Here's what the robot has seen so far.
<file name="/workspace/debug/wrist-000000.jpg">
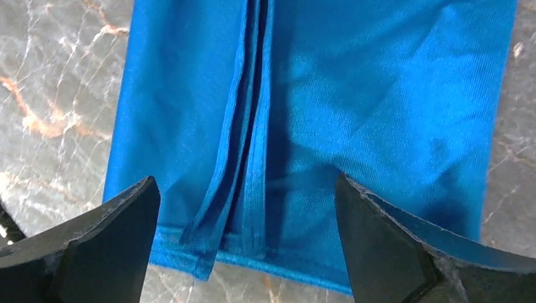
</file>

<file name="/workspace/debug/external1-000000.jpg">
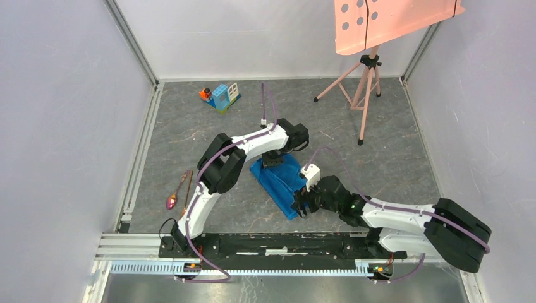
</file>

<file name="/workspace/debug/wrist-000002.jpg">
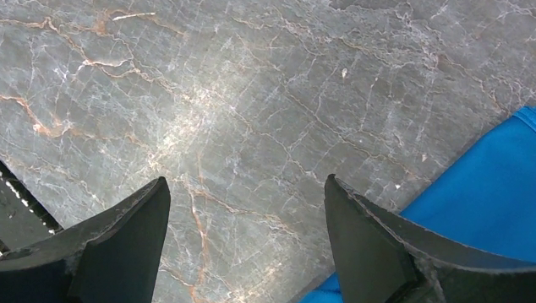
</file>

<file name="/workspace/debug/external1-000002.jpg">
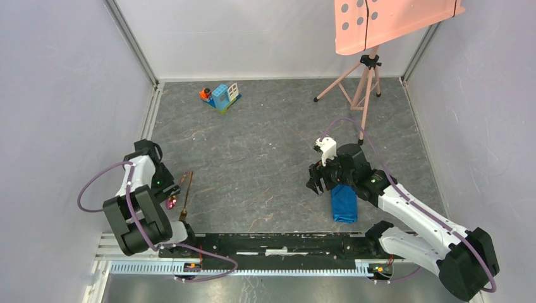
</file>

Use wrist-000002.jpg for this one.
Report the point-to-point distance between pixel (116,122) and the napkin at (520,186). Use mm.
Close to 263 mm.
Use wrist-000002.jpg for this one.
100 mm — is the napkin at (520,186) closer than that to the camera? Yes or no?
no
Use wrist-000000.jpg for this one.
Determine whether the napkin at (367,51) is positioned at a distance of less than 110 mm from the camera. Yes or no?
no
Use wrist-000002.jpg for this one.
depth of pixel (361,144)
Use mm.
238 mm or so.
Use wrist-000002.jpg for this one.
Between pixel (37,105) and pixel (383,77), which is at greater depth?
Pixel (37,105) is the more distant one.
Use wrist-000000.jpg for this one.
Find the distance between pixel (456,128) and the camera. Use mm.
It's roughly 153 mm from the lens.
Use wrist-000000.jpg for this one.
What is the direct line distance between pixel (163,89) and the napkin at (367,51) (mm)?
Best guess: 94 mm.
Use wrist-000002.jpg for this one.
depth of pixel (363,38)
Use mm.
It's roughly 236 mm from the lens.
